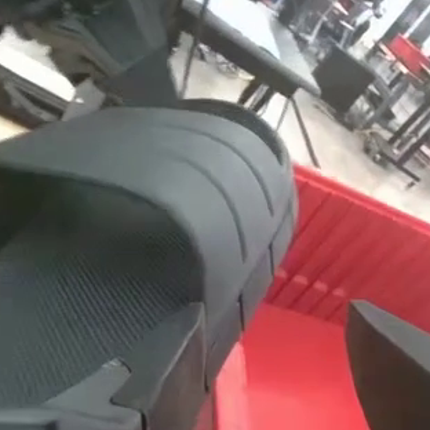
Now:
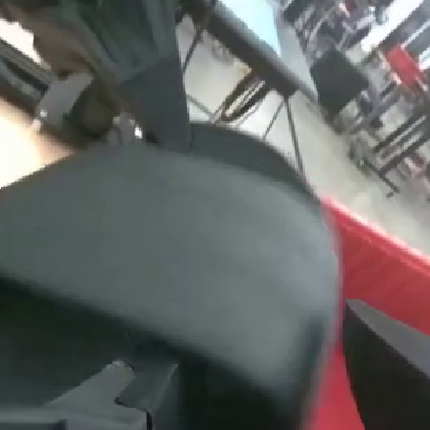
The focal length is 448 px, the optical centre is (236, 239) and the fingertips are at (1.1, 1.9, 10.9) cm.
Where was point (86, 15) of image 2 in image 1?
[86, 23]
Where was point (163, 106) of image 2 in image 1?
[156, 89]
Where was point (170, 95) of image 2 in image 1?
[160, 79]
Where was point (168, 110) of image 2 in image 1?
[160, 92]
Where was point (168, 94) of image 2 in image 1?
[158, 78]
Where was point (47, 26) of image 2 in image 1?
[57, 37]
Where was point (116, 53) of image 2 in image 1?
[114, 51]
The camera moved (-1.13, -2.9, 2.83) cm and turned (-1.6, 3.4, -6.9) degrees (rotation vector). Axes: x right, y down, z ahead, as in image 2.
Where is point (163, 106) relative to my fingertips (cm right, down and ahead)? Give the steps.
Match in image 1: (156, 89)
Lens distortion: small
With the camera's turn undone = (156, 89) rotated by (1.6, -3.4, 6.9) degrees = (147, 63)
Shift in y = 63 − 106 = -43 px
Pixels from centre = 63 − 239 = -176 px
Depth = (focal length × move down − pixels from centre × move ahead) / shift = (448 × (-2.9) − (-176) × 2.83) / (-43) = (-1299.2 − (-498.08)) / (-43) = -801.12 / (-43) = 18.6 cm
Right of the camera = (x − centre x) × depth / focal length = (163 − 236) × 18.6 / 448 = -3.0 cm
Down from the camera = (y − centre y) × depth / focal length = (106 − 239) × 18.6 / 448 = -5.5 cm
From the fingertips = (right, down, depth) − fingertips = (-3.0, -5.5, 18.6) − (1.1, 1.9, 10.9) = (-4.1, -7.4, 7.7) cm
Is that point where the fingertips would close? no
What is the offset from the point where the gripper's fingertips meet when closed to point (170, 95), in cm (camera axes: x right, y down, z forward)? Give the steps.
Match in image 1: (160, 79)
Lens distortion: small
With the camera's turn undone = (160, 79) rotated by (1.6, -3.4, 6.9) degrees = (153, 53)
Shift in y = 53 − 95 = -42 px
Pixels from centre = 53 − 239 = -186 px
Depth = (focal length × move down − pixels from centre × move ahead) / shift = (448 × (-2.9) − (-186) × 2.83) / (-42) = (-1299.2 − (-526.38)) / (-42) = -772.82 / (-42) = 18.4 cm
Right of the camera = (x − centre x) × depth / focal length = (170 − 236) × 18.4 / 448 = -2.7 cm
Down from the camera = (y − centre y) × depth / focal length = (95 − 239) × 18.4 / 448 = -5.9 cm
From the fingertips = (right, down, depth) − fingertips = (-2.7, -5.9, 18.4) − (1.1, 1.9, 10.9) = (-3.8, -7.8, 7.5) cm
Is that point where the fingertips would close? no
